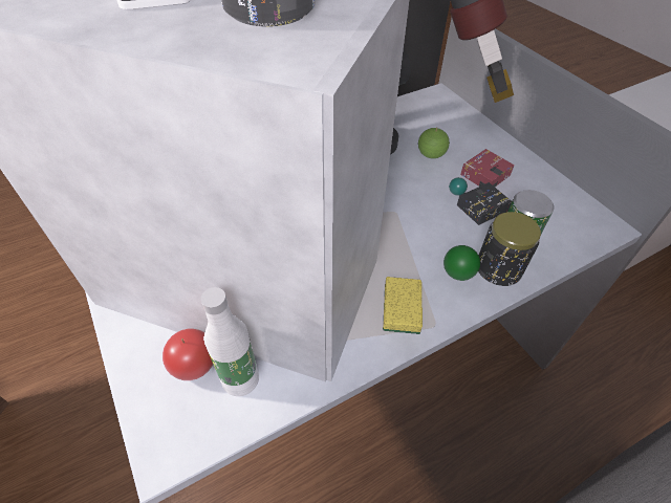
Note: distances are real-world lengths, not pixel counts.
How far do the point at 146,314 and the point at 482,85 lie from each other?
0.980 metres

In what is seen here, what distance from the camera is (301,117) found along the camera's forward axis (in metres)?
0.378

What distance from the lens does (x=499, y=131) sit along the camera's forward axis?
3.913 feet

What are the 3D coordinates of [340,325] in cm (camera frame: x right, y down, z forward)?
(0.7, 10.9, 68.1)

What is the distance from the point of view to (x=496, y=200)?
98.1cm

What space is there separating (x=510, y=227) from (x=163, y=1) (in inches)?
24.68

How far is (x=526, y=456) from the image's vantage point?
1.259 metres

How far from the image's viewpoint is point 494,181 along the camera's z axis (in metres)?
1.029

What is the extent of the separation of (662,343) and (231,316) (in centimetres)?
149.2

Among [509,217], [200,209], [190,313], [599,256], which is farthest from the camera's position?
[599,256]

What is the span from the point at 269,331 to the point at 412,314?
257 millimetres

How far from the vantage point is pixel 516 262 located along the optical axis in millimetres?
814

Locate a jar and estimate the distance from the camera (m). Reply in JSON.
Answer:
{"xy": [509, 248], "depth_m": 0.799}

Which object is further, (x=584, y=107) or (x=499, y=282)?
(x=584, y=107)

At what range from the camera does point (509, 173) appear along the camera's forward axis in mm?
1063

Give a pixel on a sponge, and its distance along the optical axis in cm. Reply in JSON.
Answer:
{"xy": [403, 305], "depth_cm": 80.9}

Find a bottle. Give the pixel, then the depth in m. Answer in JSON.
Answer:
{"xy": [229, 345], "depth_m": 0.619}

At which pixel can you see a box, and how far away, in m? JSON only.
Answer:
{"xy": [483, 203], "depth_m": 0.975}

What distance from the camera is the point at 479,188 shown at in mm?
1006

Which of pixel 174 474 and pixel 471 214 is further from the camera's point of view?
pixel 471 214

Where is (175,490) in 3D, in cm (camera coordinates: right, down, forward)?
(-22.7, 34.1, 65.9)
